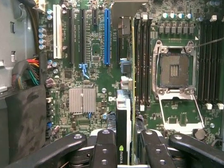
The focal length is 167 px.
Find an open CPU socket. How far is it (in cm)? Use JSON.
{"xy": [174, 69], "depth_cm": 28.7}
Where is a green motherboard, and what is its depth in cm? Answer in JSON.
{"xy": [95, 75], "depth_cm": 28.6}
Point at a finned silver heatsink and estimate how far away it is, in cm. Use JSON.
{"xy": [82, 100], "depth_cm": 28.5}
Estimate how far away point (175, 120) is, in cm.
29.6
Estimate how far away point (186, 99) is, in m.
0.281
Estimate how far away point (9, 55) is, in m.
0.214
